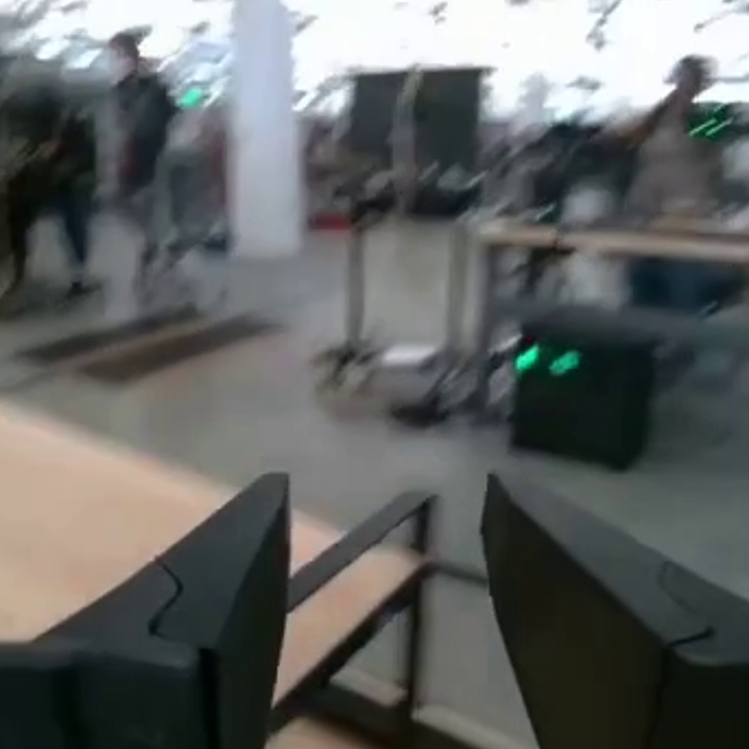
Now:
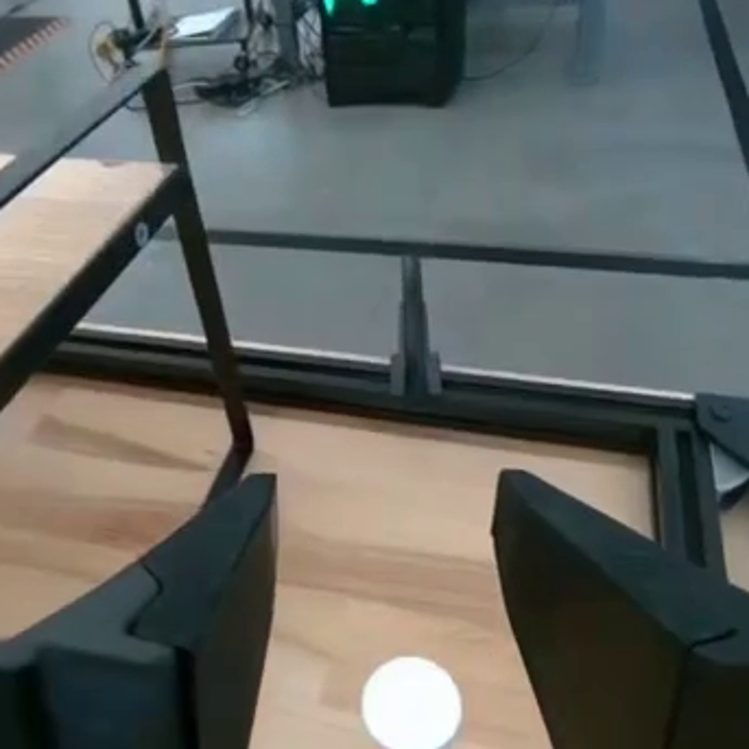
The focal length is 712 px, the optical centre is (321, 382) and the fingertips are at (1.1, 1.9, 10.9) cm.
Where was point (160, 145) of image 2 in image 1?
[419, 540]
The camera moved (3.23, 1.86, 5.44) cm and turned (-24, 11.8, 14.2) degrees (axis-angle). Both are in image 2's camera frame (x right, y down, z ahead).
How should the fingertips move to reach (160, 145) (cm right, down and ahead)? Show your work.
Same point in image 1: (419, 540)
Lens distortion: small
Corrected for the turn = (419, 540) rotated by (24, -11.8, -14.2) degrees = (269, 229)
Disparity in x = 269 - 160 = 109 px
Pixels from centre = 269 - 321 = -52 px
Depth = (focal length × move right - pixels from centre × move ahead) / disparity = (712 × 3.23 - (-52) × 5.44) / 109 = (2299.76 - (-282.88)) / 109 = 2582.64 / 109 = 23.7 cm
Right of the camera = (x - centre x) × depth / focal length = (160 - 321) × 23.7 / 712 = -5.4 cm
Down from the camera = (y - centre y) × depth / focal length = (145 - 382) × 23.7 / 712 = -7.9 cm
From the fingertips = (right, down, depth) - fingertips = (-5.4, -7.9, 23.7) - (1.1, 1.9, 10.9) = (-6.5, -9.8, 12.8) cm
Is that point where the fingertips would close? no
